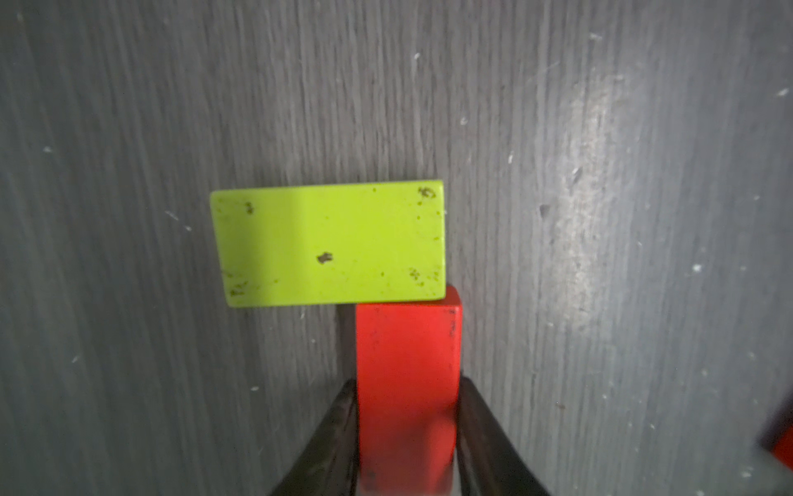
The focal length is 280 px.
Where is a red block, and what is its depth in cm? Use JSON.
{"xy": [406, 335], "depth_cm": 7.4}
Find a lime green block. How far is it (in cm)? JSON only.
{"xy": [340, 243], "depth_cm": 6.9}
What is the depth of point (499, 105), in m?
0.077
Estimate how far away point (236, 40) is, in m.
0.075
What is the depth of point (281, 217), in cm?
6.8
